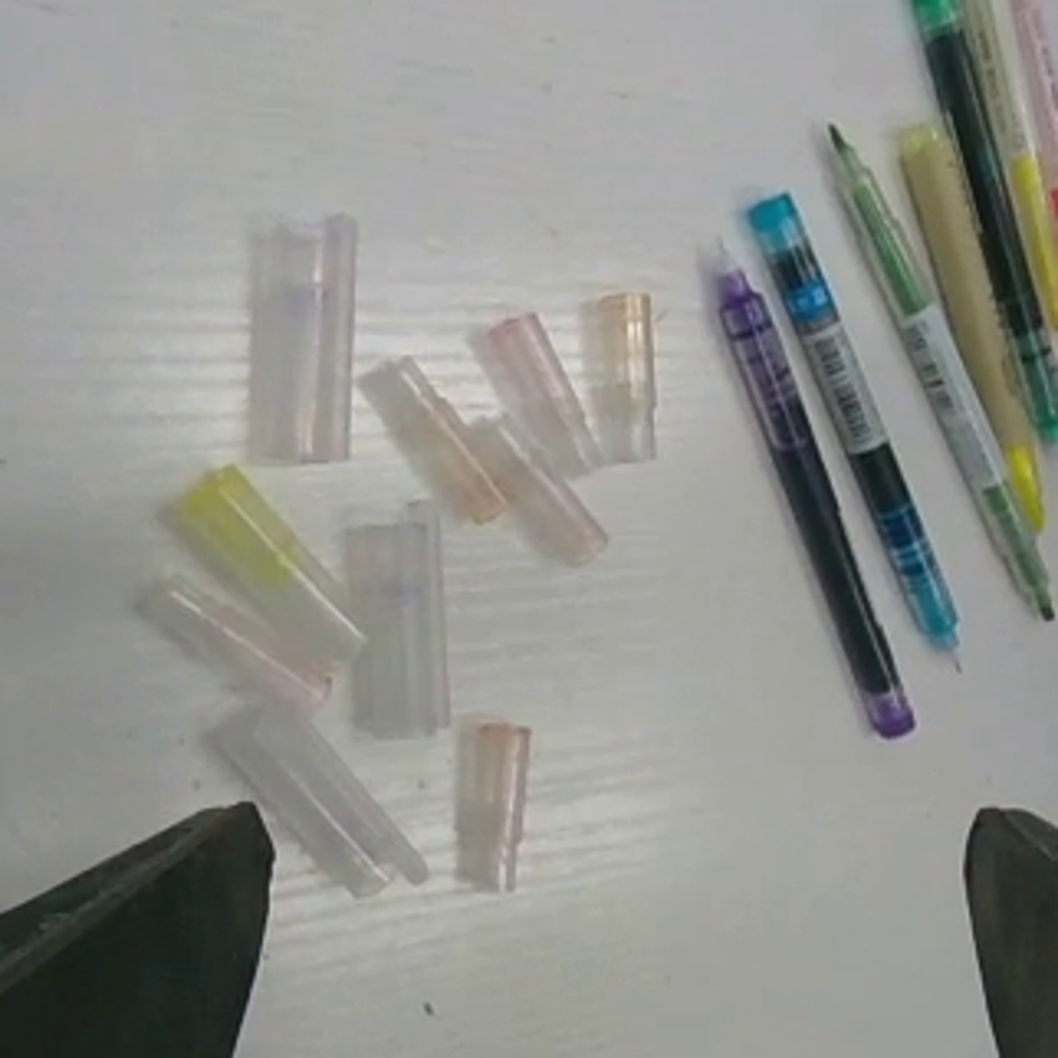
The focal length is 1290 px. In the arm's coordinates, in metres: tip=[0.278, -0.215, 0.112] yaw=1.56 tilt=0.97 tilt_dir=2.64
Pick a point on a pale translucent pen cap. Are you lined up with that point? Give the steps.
Pale translucent pen cap: at (405, 395)
Where the gripper would land if it went straight down: (322, 748)
Error right in the picture: about 0.017 m
Error up in the picture: about 0.064 m
Picture right, in the arm's axes = (cos(yaw), sin(yaw)) = (cos(1.56), sin(1.56)) = (0.011, 1.000)
Picture up, in the arm's axes = (-sin(yaw), cos(yaw)) = (-1.000, 0.011)
Move = error right * picture right + error up * picture up = 0.017 * (0.011, 1.000) + 0.064 * (-1.000, 0.011) = (-0.064, 0.018) m
Goal = tip + move = (0.278, -0.215) + (-0.064, 0.018) = (0.214, -0.197) m
Distance to move = sqrt((-0.064)^2 + 0.018^2) = 0.066 m
Lined up (within 0.02 m)? 0.066 >= 0.02, so no
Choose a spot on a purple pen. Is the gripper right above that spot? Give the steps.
Purple pen: at (747, 326)
Where the gripper would land if it went straight down: (322, 748)
Error right in the picture: about 0.092 m
Error up in the picture: about 0.084 m
Picture right, in the arm's axes = (cos(yaw), sin(yaw)) = (cos(1.56), sin(1.56)) = (0.011, 1.000)
Picture up, in the arm's axes = (-sin(yaw), cos(yaw)) = (-1.000, 0.011)
Move = error right * picture right + error up * picture up = 0.092 * (0.011, 1.000) + 0.084 * (-1.000, 0.011) = (-0.083, 0.093) m
Goal = tip + move = (0.278, -0.215) + (-0.083, 0.093) = (0.195, -0.122) m
Distance to move = sqrt((-0.083)^2 + 0.093^2) = 0.125 m
Lined up (within 0.02 m)? 0.125 >= 0.02, so no
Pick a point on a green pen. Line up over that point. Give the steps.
Green pen: at (931, 346)
Where the gripper would land if it went straight down: (322, 748)
Error right in the picture: about 0.145 m
Error up in the picture: about 0.085 m
Picture right, in the arm's axes = (cos(yaw), sin(yaw)) = (cos(1.56), sin(1.56)) = (0.011, 1.000)
Picture up, in the arm's axes = (-sin(yaw), cos(yaw)) = (-1.000, 0.011)
Move = error right * picture right + error up * picture up = 0.145 * (0.011, 1.000) + 0.085 * (-1.000, 0.011) = (-0.083, 0.146) m
Goal = tip + move = (0.278, -0.215) + (-0.083, 0.146) = (0.195, -0.069) m
Distance to move = sqrt((-0.083)^2 + 0.146^2) = 0.168 m
Lined up before moving (within 0.02 m)? 0.168 >= 0.02, so no
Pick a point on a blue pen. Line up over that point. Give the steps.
Blue pen: at (777, 228)
Where the gripper would land if it went straight down: (322, 748)
Error right in the picture: about 0.100 m
Error up in the picture: about 0.106 m
Picture right, in the arm's axes = (cos(yaw), sin(yaw)) = (cos(1.56), sin(1.56)) = (0.011, 1.000)
Picture up, in the arm's axes = (-sin(yaw), cos(yaw)) = (-1.000, 0.011)
Move = error right * picture right + error up * picture up = 0.100 * (0.011, 1.000) + 0.106 * (-1.000, 0.011) = (-0.105, 0.101) m
Goal = tip + move = (0.278, -0.215) + (-0.105, 0.101) = (0.173, -0.114) m
Distance to move = sqrt((-0.105)^2 + 0.101^2) = 0.146 m
Lined up before moving (within 0.02 m)? 0.146 >= 0.02, so no
